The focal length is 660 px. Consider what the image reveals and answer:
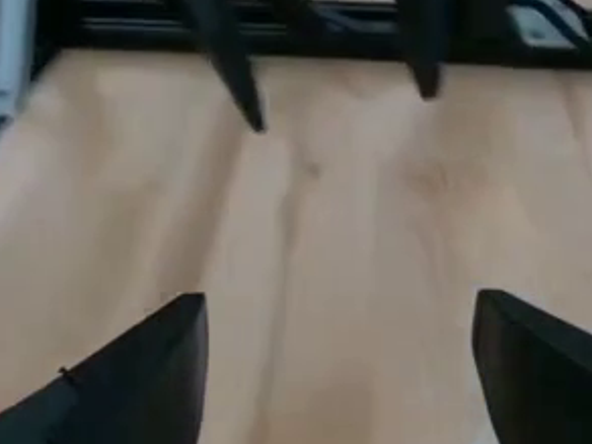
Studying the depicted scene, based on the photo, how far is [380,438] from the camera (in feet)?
0.985

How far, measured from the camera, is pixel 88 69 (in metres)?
0.545

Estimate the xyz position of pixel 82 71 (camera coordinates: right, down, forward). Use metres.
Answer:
(-0.180, -0.126, 0.542)

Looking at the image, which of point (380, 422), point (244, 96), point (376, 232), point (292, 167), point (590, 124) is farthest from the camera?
point (590, 124)

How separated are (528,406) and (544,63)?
1.648ft

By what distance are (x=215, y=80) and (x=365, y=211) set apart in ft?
0.635

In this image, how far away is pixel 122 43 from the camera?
1.853ft

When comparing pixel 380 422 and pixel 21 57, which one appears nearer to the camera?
pixel 380 422

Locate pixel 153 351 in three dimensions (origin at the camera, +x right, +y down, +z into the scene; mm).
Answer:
(-18, 16, 81)

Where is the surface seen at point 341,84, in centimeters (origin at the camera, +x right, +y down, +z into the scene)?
(3.6, -11.0, 52.2)

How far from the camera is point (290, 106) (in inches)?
19.70

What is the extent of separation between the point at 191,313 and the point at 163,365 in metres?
0.018

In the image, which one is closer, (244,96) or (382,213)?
(244,96)

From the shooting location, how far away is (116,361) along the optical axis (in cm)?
7.8

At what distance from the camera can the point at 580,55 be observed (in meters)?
0.528

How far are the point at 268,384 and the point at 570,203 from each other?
0.746ft

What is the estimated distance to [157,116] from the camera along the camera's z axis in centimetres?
49.2

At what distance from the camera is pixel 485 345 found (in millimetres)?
102

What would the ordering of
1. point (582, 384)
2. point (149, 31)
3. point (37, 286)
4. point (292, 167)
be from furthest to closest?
point (149, 31) > point (292, 167) > point (37, 286) > point (582, 384)

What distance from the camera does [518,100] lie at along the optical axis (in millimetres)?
505

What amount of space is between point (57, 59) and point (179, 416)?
535mm

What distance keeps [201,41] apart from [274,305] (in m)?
0.169

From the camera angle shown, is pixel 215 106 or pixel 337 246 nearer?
pixel 337 246
